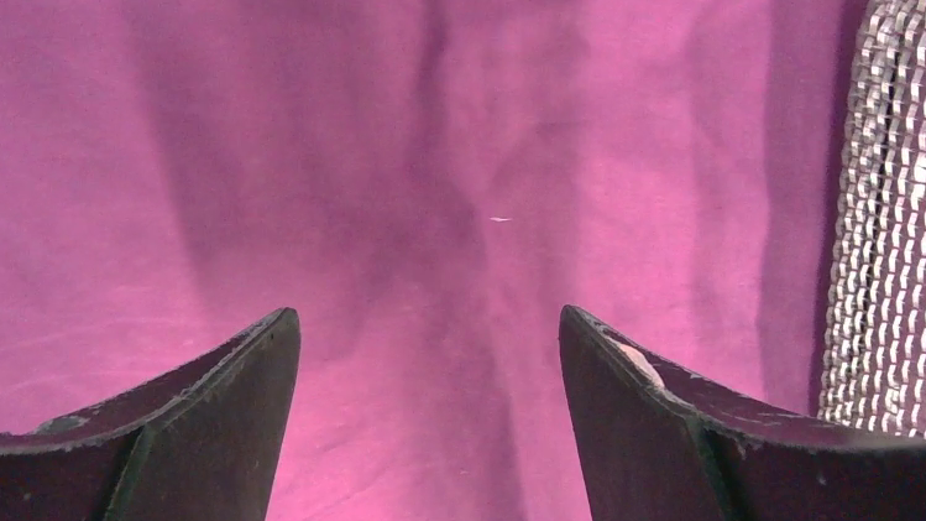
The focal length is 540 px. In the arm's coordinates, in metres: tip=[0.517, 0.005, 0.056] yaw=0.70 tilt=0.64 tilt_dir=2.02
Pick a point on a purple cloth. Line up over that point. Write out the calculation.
Purple cloth: at (423, 145)
Spot straight below the gripper: (407, 275)
Error right in the picture: about 0.006 m
Error up in the picture: about 0.045 m
Picture right, in the arm's axes = (cos(yaw), sin(yaw)) = (cos(0.70), sin(0.70)) = (0.765, 0.644)
Picture up, in the arm's axes = (-sin(yaw), cos(yaw)) = (-0.644, 0.765)
Move = error right * picture right + error up * picture up = 0.006 * (0.765, 0.644) + 0.045 * (-0.644, 0.765) = (-0.024, 0.038) m
Goal = tip + move = (0.517, 0.005) + (-0.024, 0.038) = (0.493, 0.043) m
Length of the move = sqrt((-0.024)^2 + 0.038^2) = 0.045 m
Lined up before the move (within 0.02 m)? 0.045 >= 0.02, so no
